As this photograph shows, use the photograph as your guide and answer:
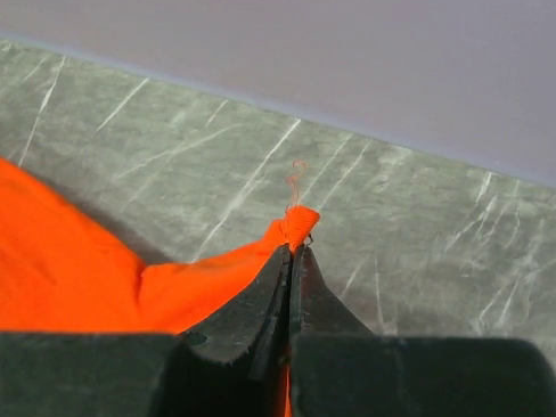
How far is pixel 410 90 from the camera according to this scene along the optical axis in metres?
0.299

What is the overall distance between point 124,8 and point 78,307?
22.5cm

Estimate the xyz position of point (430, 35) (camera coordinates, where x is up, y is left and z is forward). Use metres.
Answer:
(0.098, -0.086, 0.246)

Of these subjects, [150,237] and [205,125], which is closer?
[150,237]

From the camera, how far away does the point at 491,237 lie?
0.325 m

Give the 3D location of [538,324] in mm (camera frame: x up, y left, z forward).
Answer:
(-81, -183, 302)

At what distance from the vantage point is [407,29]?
0.815ft

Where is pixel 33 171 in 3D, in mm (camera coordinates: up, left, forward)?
(33, 214, 407)

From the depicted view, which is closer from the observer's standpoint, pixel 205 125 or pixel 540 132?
pixel 540 132

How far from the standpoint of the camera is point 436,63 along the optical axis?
10.43 inches

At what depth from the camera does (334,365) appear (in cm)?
3.2

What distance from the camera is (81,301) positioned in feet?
1.105

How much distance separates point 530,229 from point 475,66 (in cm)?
14.1

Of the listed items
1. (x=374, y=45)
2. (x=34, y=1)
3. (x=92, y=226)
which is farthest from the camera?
(x=34, y=1)

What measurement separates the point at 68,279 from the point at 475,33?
31.9cm

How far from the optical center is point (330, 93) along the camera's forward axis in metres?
0.343

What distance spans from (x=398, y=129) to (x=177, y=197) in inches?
7.41

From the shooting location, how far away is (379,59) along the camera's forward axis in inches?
11.11

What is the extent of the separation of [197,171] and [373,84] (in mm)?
161

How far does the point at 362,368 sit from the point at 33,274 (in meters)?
0.374

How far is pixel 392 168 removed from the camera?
0.354 metres

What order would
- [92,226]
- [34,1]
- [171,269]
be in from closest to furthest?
[171,269]
[92,226]
[34,1]

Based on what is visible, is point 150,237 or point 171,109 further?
point 171,109
